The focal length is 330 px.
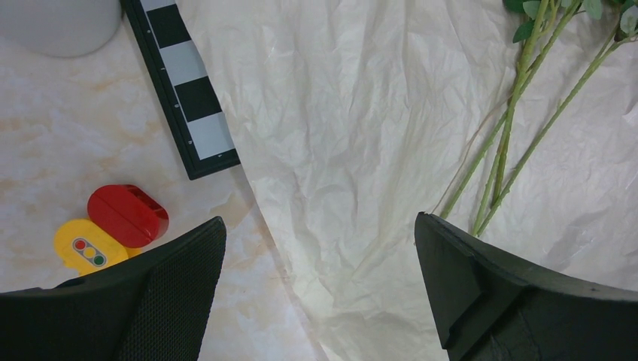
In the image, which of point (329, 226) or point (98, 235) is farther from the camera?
point (329, 226)

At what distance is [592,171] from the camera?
40.0cm

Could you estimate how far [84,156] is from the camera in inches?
11.86

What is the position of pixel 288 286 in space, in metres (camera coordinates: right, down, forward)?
(-0.037, 0.110, 0.336)

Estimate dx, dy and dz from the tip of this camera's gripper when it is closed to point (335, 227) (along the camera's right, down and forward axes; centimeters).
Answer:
(1.2, 3.0, 19.3)

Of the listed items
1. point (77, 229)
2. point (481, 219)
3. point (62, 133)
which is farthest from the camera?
point (481, 219)

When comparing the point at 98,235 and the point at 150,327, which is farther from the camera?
the point at 98,235

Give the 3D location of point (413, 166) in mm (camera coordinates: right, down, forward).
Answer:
(99, -15, 361)

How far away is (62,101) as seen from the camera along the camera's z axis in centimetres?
29.8

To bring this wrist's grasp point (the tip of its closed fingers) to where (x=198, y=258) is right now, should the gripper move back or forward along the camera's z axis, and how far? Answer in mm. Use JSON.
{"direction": "back", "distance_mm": 34}

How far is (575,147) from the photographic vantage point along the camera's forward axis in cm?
39.8

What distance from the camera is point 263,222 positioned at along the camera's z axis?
0.331m

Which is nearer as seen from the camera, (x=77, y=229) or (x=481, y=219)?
(x=77, y=229)

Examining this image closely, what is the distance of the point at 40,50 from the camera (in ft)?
0.913

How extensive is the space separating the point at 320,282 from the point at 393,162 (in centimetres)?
14.9

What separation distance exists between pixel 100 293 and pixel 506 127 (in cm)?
40.8

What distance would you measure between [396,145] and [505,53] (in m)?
0.168

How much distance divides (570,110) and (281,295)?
16.14 inches

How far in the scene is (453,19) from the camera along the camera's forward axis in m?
0.348

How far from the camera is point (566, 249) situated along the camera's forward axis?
0.395 meters

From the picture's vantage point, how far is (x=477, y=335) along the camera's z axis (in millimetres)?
92

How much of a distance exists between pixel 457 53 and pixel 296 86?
0.176 meters

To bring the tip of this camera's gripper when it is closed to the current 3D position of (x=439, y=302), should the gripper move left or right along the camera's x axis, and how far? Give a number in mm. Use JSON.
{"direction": "right", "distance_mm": 43}

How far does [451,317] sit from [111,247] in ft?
0.921

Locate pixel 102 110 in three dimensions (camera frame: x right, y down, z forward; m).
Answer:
(-0.210, -0.066, 0.304)

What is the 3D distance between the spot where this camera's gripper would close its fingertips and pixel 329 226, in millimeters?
194

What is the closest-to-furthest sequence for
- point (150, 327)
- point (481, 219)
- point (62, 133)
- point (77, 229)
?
1. point (150, 327)
2. point (77, 229)
3. point (62, 133)
4. point (481, 219)
